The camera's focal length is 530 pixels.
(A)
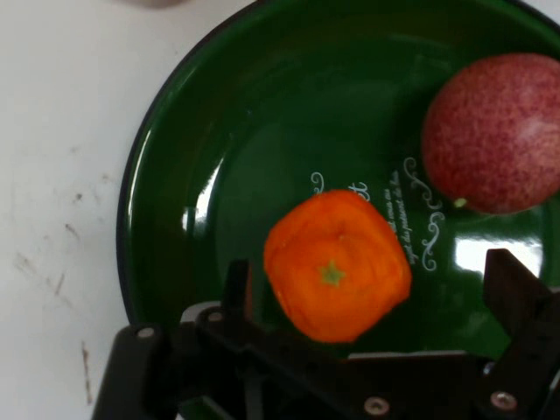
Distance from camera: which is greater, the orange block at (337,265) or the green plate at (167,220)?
The green plate is farther.
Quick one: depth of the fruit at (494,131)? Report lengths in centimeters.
18.1 cm from the camera.
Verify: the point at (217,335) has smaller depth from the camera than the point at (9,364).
yes
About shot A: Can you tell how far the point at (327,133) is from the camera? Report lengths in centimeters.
Estimated at 24.3 cm.
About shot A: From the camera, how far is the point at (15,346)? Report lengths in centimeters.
It's about 25.6 cm away.
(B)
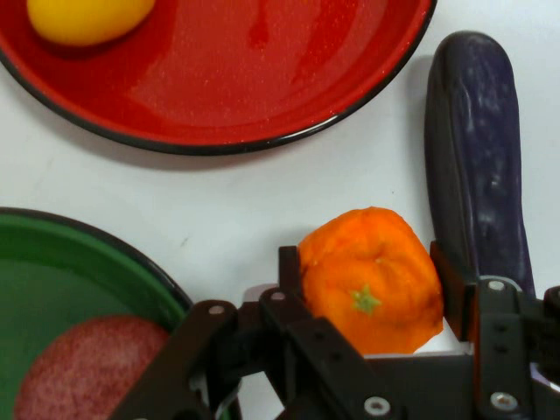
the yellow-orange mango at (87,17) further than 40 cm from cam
no
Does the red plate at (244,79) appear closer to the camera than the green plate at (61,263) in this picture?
no
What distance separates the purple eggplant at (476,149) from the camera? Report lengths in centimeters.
The purple eggplant at (476,149) sits about 24.3 cm away.
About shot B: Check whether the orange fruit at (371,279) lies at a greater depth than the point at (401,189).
no
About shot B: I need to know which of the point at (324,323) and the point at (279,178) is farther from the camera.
The point at (279,178) is further.
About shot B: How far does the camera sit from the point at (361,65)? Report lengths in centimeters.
The camera is 27.3 cm from the point at (361,65).
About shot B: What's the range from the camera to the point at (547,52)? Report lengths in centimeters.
29.9 cm or so.
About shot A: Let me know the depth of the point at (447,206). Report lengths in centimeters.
Approximately 23.6 cm.
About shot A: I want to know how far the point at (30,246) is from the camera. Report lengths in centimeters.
Around 25.9 cm.
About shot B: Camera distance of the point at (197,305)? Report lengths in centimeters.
14.4 cm, roughly.
